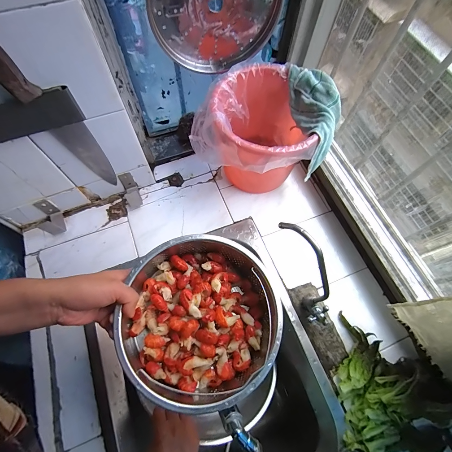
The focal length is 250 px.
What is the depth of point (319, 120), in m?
0.471
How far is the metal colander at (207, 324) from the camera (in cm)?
36.0
